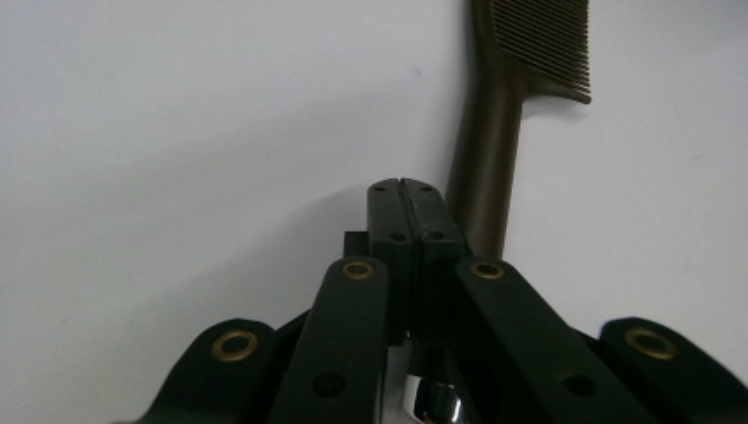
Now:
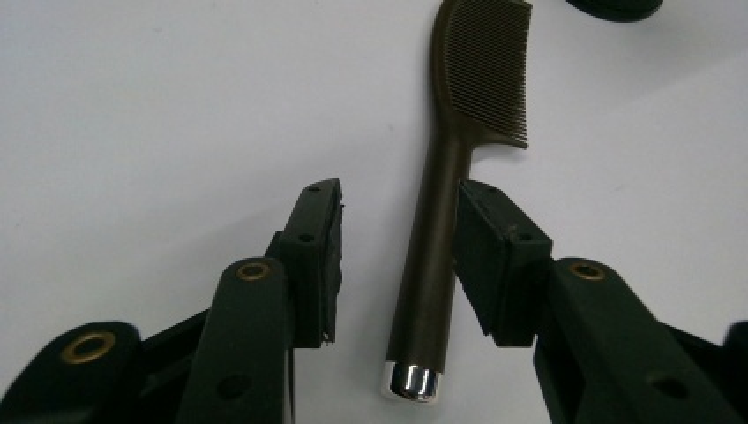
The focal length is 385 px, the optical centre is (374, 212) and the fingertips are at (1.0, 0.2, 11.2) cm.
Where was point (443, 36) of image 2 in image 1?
out of view
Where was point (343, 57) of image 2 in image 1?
out of view
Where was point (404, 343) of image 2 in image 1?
[435, 356]
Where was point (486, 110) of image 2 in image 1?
[539, 53]
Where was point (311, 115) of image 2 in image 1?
[317, 55]
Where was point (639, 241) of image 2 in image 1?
[722, 224]
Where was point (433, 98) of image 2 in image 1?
[472, 34]
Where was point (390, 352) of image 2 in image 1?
[413, 363]
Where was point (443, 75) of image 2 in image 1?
[487, 5]
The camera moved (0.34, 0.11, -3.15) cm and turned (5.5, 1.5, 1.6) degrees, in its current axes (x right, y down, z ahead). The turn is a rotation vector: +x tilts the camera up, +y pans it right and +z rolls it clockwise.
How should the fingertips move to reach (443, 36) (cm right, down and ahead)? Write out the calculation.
Same point in image 1: out of view, so can't triangulate
Depth by eye ≈ 19.0 cm
Right of the camera = (x - centre x) · depth / focal length = (443 - 374) · 19.0 / 385 = 3.4 cm
Down from the camera = (y - centre y) · depth / focal length = (36 - 212) · 19.0 / 385 = -8.7 cm
Offset = (right, down, depth) - fingertips = (3.4, -8.7, 19.0) - (1.0, 0.2, 11.2) = (2.4, -8.9, 7.8) cm
Is that point where the fingertips would close? no
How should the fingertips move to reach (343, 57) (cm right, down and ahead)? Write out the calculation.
Same point in image 1: out of view, so can't triangulate
Depth by eye ≈ 18.3 cm
Right of the camera = (x - centre x) · depth / focal length = (343 - 374) · 18.3 / 385 = -1.5 cm
Down from the camera = (y - centre y) · depth / focal length = (57 - 212) · 18.3 / 385 = -7.4 cm
Offset = (right, down, depth) - fingertips = (-1.5, -7.4, 18.3) - (1.0, 0.2, 11.2) = (-2.5, -7.6, 7.1) cm
Is that point where the fingertips would close? no
